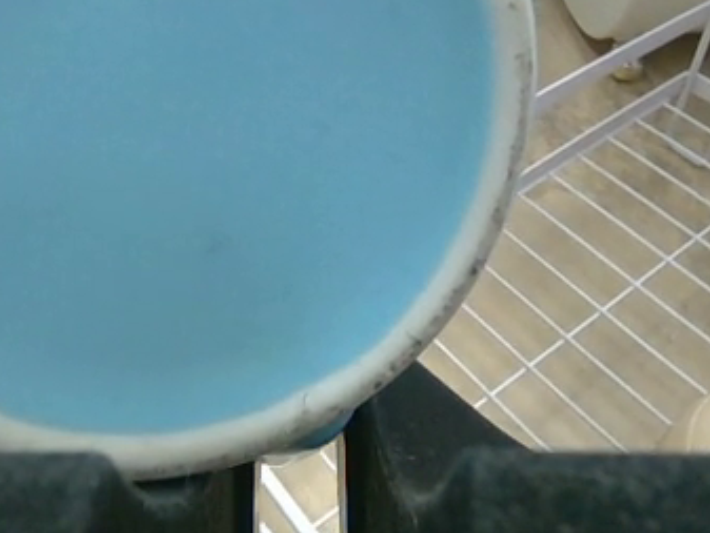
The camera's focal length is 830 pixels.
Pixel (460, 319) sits 0.469 metres from the camera.
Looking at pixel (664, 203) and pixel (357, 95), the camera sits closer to pixel (357, 95).
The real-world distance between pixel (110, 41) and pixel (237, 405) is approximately 0.033 metres.
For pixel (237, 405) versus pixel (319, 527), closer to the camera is pixel (237, 405).
